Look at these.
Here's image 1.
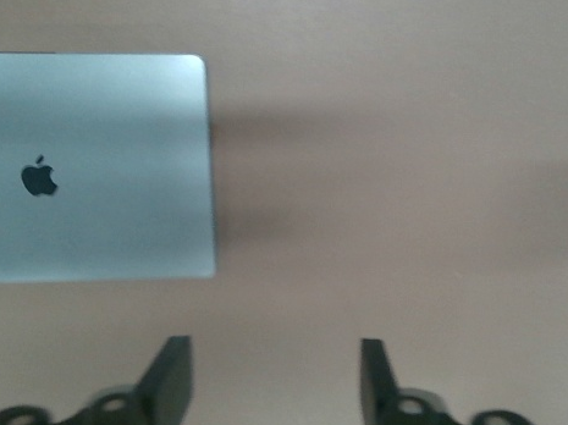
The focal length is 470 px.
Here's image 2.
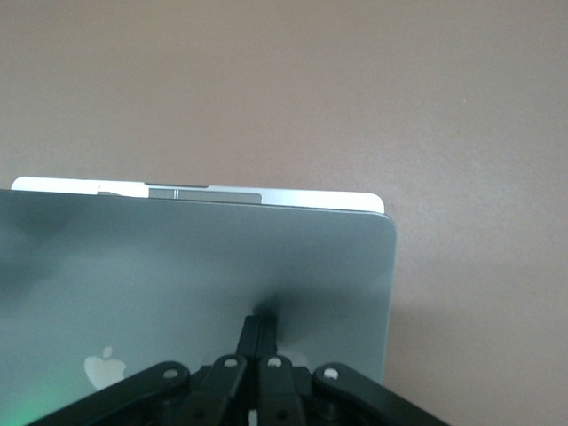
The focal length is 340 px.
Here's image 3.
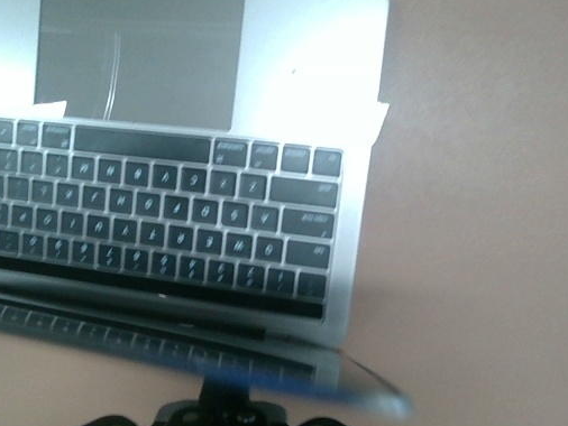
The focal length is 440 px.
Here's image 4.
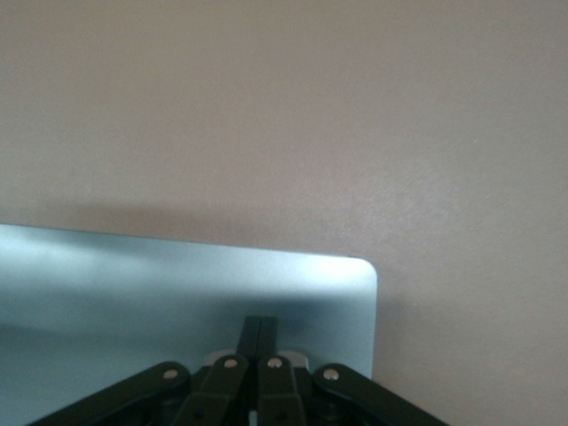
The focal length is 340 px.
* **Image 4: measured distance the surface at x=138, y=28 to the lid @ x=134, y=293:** 6.8 in
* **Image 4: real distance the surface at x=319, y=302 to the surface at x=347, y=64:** 5.5 in
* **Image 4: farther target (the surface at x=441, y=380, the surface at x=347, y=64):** The surface at x=347, y=64
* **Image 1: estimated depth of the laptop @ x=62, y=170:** 17.1 in
